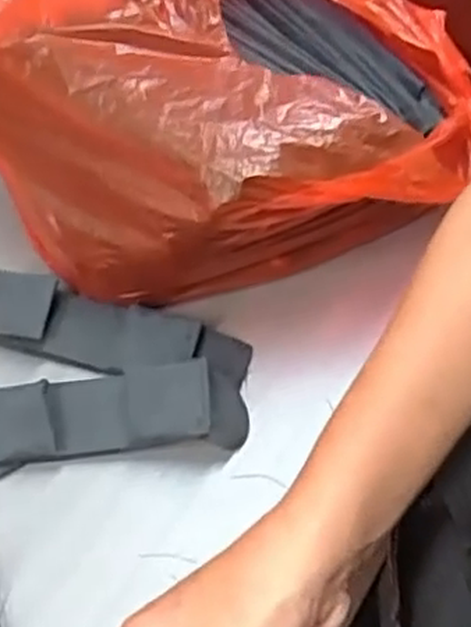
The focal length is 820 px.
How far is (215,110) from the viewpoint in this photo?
45.8 centimetres

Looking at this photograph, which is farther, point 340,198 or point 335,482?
point 340,198

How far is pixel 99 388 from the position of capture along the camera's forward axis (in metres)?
0.529

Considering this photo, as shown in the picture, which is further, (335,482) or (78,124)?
(78,124)

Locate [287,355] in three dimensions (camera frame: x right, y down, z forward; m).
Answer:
(0.035, 0.027, 0.559)

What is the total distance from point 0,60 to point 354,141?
0.228m

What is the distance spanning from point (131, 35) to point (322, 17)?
0.502ft

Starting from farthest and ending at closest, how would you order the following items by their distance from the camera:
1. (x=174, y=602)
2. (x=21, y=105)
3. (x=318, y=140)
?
(x=21, y=105), (x=318, y=140), (x=174, y=602)

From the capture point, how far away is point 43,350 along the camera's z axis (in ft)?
1.826

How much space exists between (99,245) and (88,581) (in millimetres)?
194

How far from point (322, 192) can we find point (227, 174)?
58 millimetres

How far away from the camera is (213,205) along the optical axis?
0.455 meters

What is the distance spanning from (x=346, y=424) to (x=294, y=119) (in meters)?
0.192

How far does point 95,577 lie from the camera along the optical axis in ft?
1.612

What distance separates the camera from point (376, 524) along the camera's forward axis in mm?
332

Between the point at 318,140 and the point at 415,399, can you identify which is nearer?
the point at 415,399

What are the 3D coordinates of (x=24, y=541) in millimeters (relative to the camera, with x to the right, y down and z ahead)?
(-123, 131, 502)

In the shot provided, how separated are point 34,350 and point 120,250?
103mm

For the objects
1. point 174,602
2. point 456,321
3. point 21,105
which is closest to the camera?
point 174,602

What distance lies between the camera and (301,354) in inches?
22.04

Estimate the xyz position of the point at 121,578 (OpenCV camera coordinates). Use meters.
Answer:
(-0.064, 0.148, 0.491)

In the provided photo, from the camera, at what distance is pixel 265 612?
298 mm

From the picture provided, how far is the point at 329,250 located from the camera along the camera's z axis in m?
0.577
